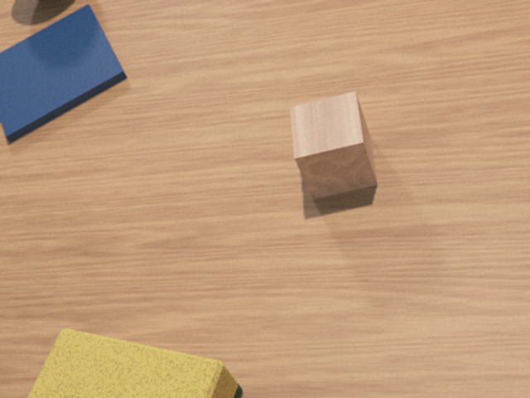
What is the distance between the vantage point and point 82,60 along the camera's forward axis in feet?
1.921

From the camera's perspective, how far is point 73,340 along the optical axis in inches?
16.47

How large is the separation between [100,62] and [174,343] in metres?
0.226

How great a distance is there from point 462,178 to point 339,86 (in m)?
0.103

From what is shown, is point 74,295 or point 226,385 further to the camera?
point 74,295

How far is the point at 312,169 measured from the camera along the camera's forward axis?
0.444 meters

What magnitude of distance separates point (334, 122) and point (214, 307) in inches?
4.44

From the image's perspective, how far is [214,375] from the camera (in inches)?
15.10

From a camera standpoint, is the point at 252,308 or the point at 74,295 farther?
the point at 74,295

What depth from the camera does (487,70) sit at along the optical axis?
48.0 centimetres

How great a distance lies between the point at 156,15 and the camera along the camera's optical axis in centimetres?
60.1

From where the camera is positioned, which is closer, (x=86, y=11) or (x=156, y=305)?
(x=156, y=305)

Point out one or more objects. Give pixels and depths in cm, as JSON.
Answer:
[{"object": "tile", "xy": [55, 72], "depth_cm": 58.7}]

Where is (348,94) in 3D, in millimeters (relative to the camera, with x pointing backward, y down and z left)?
(-451, -55, -44)

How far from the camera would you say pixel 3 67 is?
609mm

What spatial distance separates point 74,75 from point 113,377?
25.1 cm

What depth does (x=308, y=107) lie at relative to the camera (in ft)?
1.491

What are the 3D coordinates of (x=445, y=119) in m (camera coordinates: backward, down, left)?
(-0.468, -0.043, -0.098)
